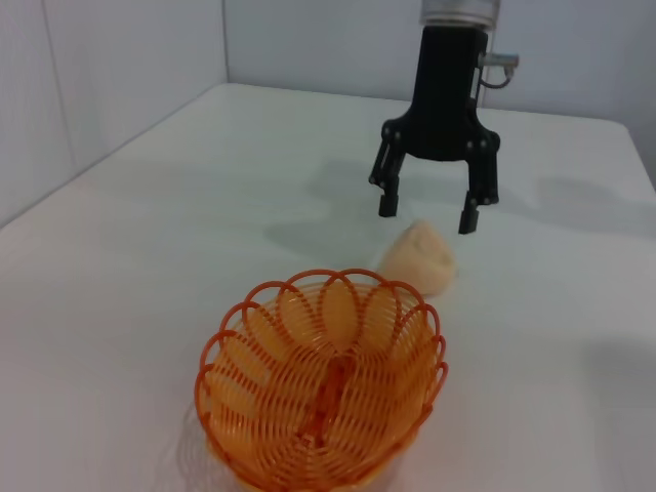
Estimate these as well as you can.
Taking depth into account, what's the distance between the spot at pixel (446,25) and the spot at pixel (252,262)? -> 0.224 metres.
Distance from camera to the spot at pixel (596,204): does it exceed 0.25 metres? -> Yes.
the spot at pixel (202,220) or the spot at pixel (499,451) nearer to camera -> The spot at pixel (499,451).
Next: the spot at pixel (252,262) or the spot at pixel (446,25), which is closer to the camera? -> The spot at pixel (446,25).
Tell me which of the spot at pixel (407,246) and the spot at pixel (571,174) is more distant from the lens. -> The spot at pixel (571,174).
